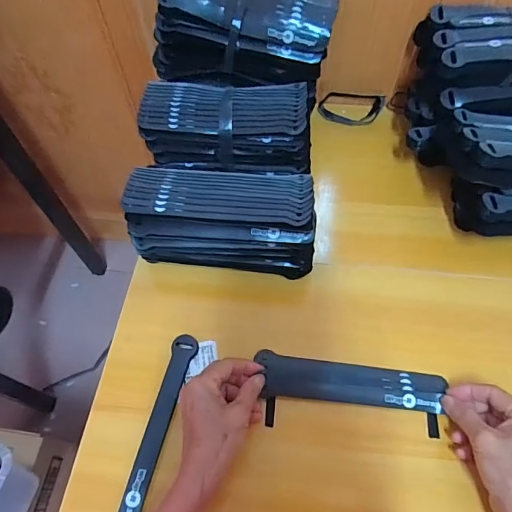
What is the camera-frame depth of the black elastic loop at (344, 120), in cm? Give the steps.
Edges: (317, 106), (380, 111)
True span across the view: about 9.9 cm
Span in the image = sqrt((380 - 317)^2 + (111 - 106)^2) = 63 px
Focal length: about 400 px
Depth = focal length * true span / span in the image = 400 * 9.9 / 63 = 62.9 cm
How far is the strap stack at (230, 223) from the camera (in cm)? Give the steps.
Edges: (123, 215), (316, 225)
True span across the view: about 22.4 cm
Span in the image = sqrt((316 - 123)^2 + (225 - 215)^2) = 193 px
Depth = focal length * true span / span in the image = 400 * 22.4 / 193 = 46.4 cm
